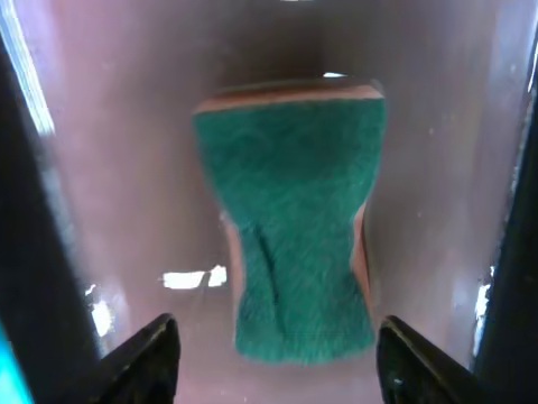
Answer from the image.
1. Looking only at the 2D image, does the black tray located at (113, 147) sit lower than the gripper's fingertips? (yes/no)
no
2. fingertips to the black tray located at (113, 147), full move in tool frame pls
left: 5.7 cm; up: 3.6 cm; forward: 5.0 cm
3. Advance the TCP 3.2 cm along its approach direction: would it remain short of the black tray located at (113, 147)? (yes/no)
yes
